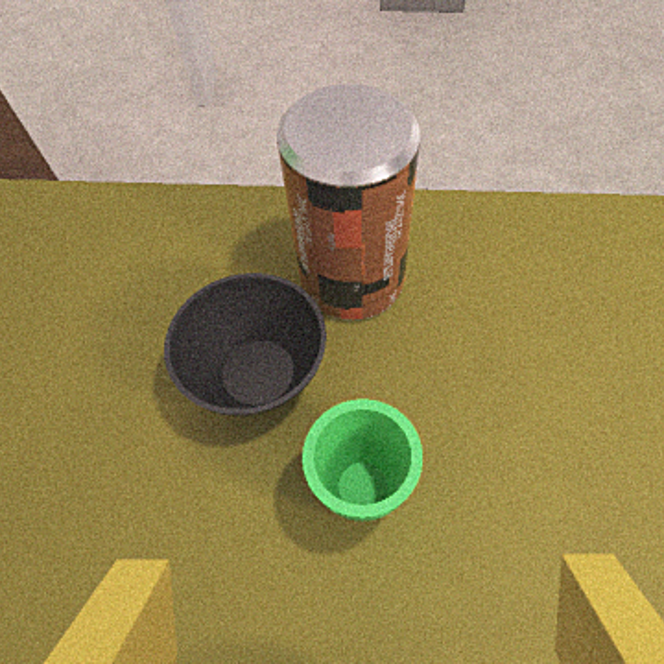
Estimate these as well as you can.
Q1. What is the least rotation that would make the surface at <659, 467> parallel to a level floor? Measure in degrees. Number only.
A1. 0

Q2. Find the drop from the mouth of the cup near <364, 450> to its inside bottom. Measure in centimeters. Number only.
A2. 5.4

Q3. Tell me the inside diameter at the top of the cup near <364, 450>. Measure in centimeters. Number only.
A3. 4.3

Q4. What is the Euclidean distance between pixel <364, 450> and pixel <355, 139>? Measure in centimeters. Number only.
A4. 15.3

